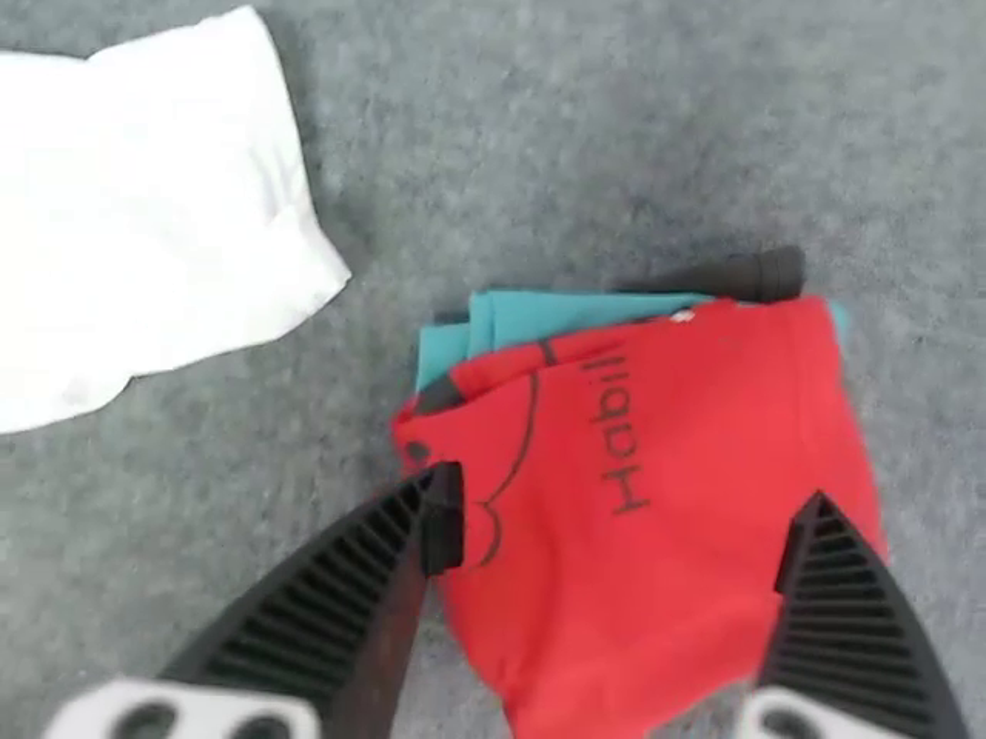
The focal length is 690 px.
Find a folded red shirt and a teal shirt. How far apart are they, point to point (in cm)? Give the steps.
Folded red shirt: at (663, 510), depth ≈ 26.5 cm
Teal shirt: at (539, 316), depth ≈ 26.9 cm
Offset across the image ≈ 8.8 cm
Depth offset = 26.9 − 26.5 = 0.4 cm
Total distance = √(offset across the image² + depth offset²) = √(8.8² + 0.4²) = 8.8 cm
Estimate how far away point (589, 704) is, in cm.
24.9
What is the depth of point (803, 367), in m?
0.27
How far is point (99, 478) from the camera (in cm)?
26.4
